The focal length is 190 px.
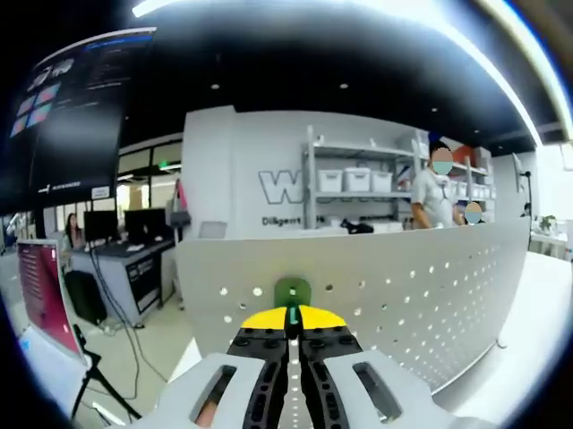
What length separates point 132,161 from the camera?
280.6cm

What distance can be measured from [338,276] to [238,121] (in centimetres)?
289.9

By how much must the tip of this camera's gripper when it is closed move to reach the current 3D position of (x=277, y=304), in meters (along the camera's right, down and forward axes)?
(-0.005, 0.009, -0.002)

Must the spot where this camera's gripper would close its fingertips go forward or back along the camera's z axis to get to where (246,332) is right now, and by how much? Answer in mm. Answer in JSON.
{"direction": "back", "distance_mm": 47}

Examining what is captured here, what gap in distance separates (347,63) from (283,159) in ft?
5.199

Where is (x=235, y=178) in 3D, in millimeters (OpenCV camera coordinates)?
(-756, -565, 2536)

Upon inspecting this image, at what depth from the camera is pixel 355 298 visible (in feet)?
0.435

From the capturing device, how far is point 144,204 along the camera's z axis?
2872 mm

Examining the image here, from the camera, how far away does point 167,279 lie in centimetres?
190.7

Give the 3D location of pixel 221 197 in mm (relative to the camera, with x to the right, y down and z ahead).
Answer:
(-883, -273, 2365)

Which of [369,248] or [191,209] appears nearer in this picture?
[369,248]

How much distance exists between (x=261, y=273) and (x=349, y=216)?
269.7 centimetres

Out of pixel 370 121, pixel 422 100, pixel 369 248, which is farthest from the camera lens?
pixel 370 121

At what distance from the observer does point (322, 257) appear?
0.128 meters

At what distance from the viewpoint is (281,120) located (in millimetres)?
2539

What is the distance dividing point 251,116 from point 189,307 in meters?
2.905

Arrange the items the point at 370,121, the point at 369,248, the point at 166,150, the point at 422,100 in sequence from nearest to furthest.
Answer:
the point at 369,248
the point at 422,100
the point at 370,121
the point at 166,150

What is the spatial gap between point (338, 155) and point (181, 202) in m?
2.140

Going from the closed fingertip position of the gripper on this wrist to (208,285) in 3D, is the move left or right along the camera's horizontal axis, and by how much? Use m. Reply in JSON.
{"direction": "left", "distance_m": 0.057}

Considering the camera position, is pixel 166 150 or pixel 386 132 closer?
pixel 386 132

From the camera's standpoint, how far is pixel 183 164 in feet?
7.491

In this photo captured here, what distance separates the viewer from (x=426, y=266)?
136 millimetres

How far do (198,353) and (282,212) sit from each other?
2.288 meters

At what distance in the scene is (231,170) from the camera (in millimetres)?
2450

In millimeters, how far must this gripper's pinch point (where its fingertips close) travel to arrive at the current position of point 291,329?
32

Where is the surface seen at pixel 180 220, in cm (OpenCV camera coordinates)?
(-131.2, 1.7, 203.1)

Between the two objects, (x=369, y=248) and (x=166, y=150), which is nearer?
(x=369, y=248)
